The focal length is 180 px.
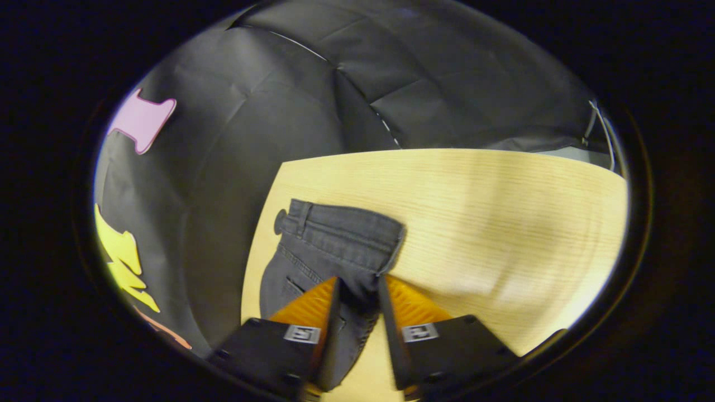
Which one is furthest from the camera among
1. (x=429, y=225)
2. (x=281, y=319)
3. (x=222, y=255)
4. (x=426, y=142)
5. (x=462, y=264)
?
(x=426, y=142)

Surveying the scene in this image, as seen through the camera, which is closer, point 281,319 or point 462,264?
point 281,319

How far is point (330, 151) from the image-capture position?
0.530 metres

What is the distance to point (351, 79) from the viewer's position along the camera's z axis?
496 millimetres

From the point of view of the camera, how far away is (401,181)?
159 millimetres

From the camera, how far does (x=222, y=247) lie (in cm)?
36.0

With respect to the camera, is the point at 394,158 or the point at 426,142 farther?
the point at 426,142

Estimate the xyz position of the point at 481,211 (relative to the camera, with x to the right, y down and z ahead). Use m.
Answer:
(0.085, 0.005, 0.103)

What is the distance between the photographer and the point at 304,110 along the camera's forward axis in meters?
0.445

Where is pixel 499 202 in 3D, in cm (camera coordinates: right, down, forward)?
(9.6, -0.2, 9.5)

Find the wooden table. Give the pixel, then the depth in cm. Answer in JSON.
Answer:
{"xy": [503, 223], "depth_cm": 9.0}

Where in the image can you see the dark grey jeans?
[329,240]

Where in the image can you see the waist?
(348, 230)

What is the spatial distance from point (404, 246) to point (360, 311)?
74 millimetres

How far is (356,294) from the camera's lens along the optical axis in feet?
0.443

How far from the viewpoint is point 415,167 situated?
15.3 cm

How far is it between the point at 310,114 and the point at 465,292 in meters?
0.566

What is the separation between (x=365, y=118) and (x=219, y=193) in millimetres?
566

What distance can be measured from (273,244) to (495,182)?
34.9 cm

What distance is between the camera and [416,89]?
51.8 cm
